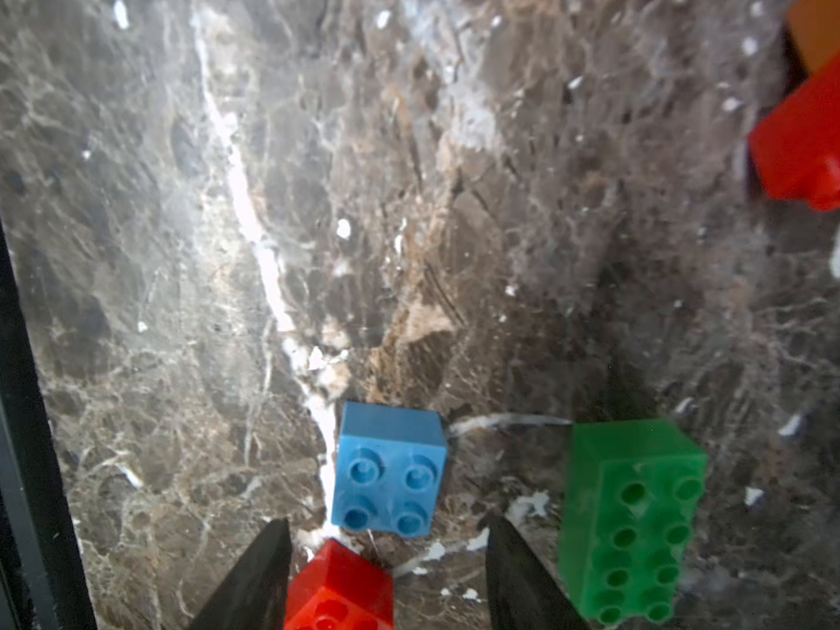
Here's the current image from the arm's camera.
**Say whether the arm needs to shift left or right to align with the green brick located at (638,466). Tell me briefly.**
Should be right.

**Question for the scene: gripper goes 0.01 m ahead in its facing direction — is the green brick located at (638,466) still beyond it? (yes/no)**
yes

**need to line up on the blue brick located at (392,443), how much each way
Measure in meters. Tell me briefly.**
Correction is 0.002 m to the right and 0.009 m up.

